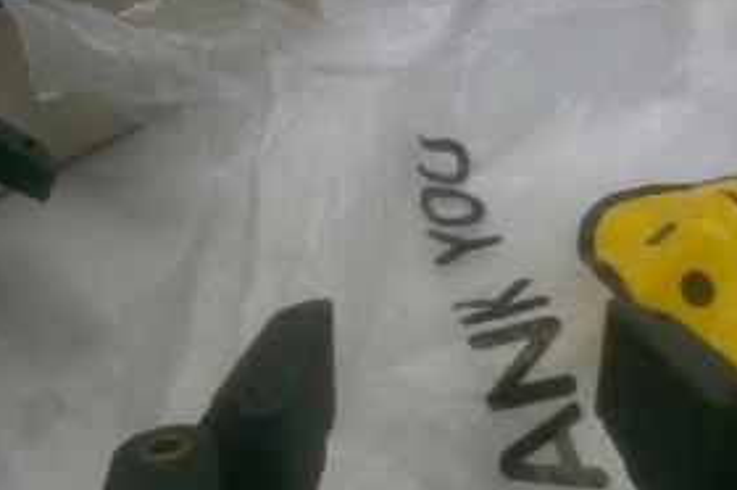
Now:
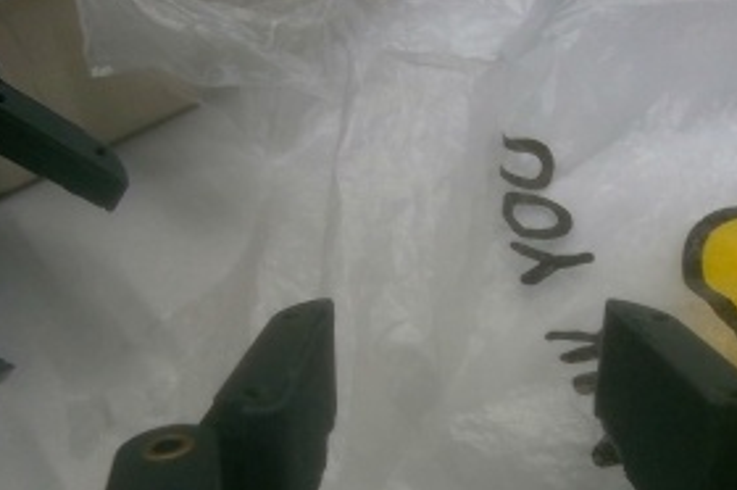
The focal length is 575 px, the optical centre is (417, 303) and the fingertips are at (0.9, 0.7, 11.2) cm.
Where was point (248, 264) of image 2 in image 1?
[189, 263]
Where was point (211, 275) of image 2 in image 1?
[155, 274]
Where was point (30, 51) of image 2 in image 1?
out of view
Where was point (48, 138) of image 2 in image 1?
out of view
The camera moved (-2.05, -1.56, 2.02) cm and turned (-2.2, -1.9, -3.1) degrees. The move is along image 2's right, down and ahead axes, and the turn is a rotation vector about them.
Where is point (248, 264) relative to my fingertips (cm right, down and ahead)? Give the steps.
Match in image 1: (189, 263)
Lens distortion: small
Corrected for the turn = (189, 263) rotated by (2.2, 1.9, 3.1) degrees = (213, 230)
Parallax in x = 213 - 248 = -35 px
Pixels from centre = 213 - 417 = -204 px
Depth = (focal length * move right - pixels from centre * move ahead) / parallax = (575 * (-2.05) - (-204) * 2.02) / (-35) = (-1178.75 - (-412.08)) / (-35) = -766.67 / (-35) = 21.9 cm
Right of the camera = (x - centre x) * depth / focal length = (248 - 417) * 21.9 / 575 = -6.4 cm
Down from the camera = (y - centre y) * depth / focal length = (264 - 303) * 21.9 / 575 = -1.5 cm
From the fingertips = (right, down, depth) - fingertips = (-6.4, -1.5, 21.9) - (0.9, 0.7, 11.2) = (-7.3, -2.2, 10.7) cm
Would the fingertips close on that exact spot? no
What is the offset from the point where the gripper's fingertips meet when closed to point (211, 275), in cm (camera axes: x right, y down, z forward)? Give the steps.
Match in image 1: (155, 274)
Lens distortion: small
Corrected for the turn = (155, 274) rotated by (2.2, 1.9, 3.1) degrees = (179, 239)
Parallax in y = 239 - 275 = -36 px
Pixels from centre = 239 - 303 = -64 px
Depth = (focal length * move down - pixels from centre * move ahead) / parallax = (575 * (-1.56) - (-64) * 2.02) / (-36) = (-897 - (-129.28)) / (-36) = -767.72 / (-36) = 21.3 cm
Right of the camera = (x - centre x) * depth / focal length = (211 - 417) * 21.3 / 575 = -7.6 cm
Down from the camera = (y - centre y) * depth / focal length = (275 - 303) * 21.3 / 575 = -1.0 cm
From the fingertips = (right, down, depth) - fingertips = (-7.6, -1.0, 21.3) - (0.9, 0.7, 11.2) = (-8.5, -1.7, 10.1) cm
Would the fingertips close on that exact spot? no
